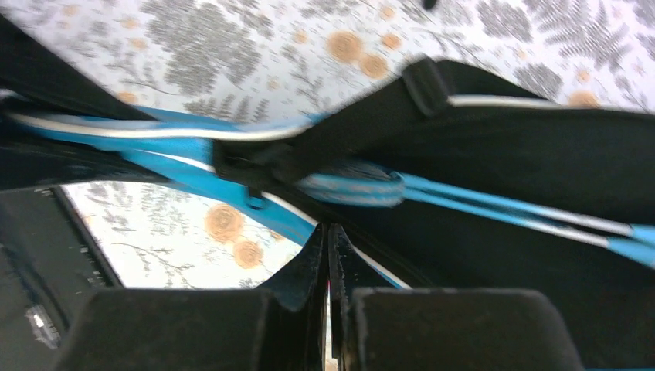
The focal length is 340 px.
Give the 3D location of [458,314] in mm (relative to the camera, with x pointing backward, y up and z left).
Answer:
(-32, -12, -12)

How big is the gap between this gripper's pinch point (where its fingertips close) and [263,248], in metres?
0.207

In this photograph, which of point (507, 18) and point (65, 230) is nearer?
point (65, 230)

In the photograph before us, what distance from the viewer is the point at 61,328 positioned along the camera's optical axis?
0.316 meters

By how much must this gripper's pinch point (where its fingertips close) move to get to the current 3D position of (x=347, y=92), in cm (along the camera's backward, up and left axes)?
(-22.5, 12.7, -1.9)

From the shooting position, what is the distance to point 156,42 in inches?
14.70

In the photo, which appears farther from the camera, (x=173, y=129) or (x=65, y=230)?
(x=65, y=230)

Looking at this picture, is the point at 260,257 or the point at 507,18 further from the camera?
the point at 507,18

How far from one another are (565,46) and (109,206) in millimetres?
548

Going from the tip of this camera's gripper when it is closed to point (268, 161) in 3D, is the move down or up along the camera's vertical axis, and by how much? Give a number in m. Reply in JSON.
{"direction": "up", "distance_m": 0.028}

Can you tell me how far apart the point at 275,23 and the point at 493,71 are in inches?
10.26

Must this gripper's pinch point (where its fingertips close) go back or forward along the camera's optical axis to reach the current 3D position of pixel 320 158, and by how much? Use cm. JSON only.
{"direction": "back", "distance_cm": 2.7}

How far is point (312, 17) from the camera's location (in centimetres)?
38.8

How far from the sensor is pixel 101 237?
13.15 inches

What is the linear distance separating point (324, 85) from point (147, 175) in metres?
0.255

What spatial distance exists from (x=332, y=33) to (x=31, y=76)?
328 millimetres

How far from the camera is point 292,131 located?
122 millimetres

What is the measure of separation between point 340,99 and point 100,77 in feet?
0.867

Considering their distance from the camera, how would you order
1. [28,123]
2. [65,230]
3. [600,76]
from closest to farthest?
[28,123]
[65,230]
[600,76]

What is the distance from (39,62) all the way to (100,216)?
0.274 m

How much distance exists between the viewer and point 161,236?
33.7cm

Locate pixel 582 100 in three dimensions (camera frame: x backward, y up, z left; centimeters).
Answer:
(-38.8, 10.4, -29.5)

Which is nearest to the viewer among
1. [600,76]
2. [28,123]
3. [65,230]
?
[28,123]

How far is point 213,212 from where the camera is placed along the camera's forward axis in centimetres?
34.3

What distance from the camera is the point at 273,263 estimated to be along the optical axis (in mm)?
338

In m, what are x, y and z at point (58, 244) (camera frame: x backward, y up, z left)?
(-0.329, -0.055, 0.272)

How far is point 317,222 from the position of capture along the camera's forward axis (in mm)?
140
